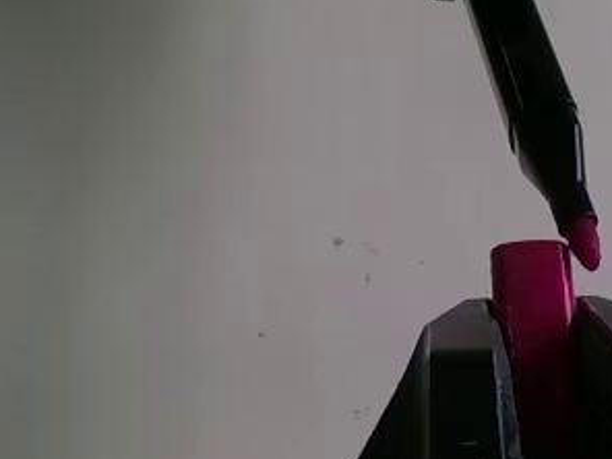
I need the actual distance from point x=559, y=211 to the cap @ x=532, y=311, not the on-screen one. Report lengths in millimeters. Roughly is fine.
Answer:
15
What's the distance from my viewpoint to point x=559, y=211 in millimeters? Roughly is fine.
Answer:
99
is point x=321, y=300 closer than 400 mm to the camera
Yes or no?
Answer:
Yes.
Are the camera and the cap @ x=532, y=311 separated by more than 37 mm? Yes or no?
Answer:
Yes.
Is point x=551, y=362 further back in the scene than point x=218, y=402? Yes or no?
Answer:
No.
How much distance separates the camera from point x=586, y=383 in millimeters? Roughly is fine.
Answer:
84
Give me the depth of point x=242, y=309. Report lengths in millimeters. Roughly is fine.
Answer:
163
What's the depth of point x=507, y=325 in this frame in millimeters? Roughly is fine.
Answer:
91
